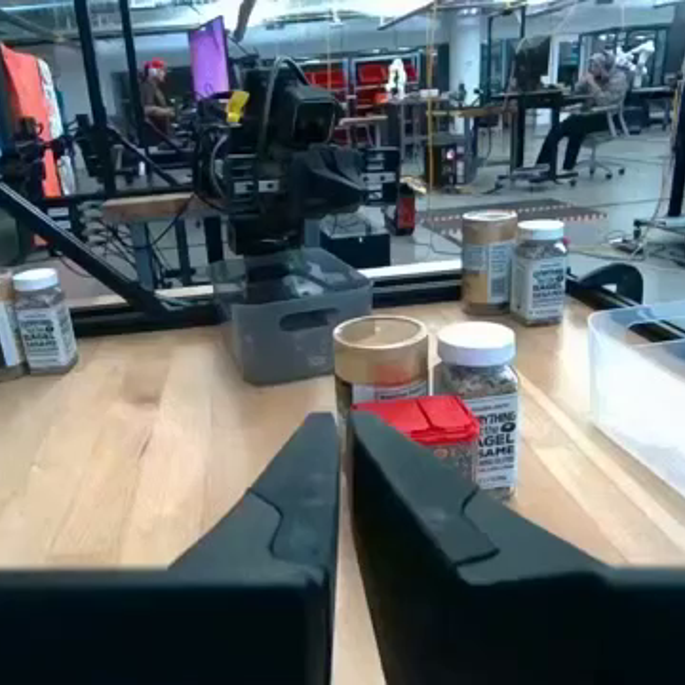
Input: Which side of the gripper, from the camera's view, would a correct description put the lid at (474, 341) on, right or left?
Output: right
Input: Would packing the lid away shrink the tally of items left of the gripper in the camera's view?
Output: no
